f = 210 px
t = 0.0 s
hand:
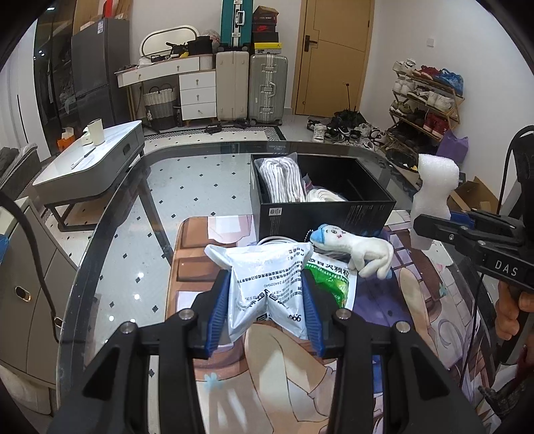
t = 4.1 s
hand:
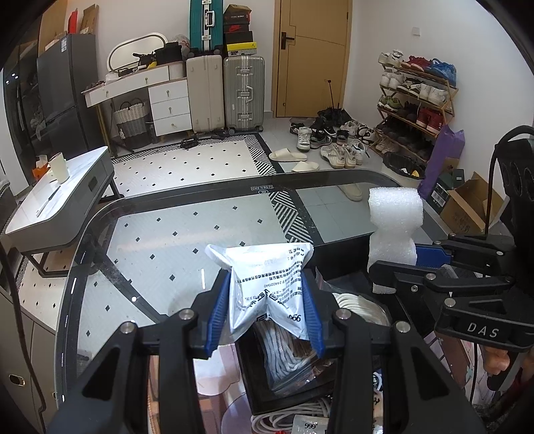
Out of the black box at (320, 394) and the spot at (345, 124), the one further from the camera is the spot at (345, 124).
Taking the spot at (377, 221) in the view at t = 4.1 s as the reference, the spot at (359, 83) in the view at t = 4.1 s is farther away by 162 cm.
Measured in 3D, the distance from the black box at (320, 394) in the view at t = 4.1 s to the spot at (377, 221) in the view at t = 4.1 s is 16 cm.
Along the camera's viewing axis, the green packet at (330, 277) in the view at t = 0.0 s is 19 cm out.
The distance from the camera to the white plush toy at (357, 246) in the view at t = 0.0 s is 18 cm.
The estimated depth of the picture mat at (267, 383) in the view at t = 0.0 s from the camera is 14 cm.
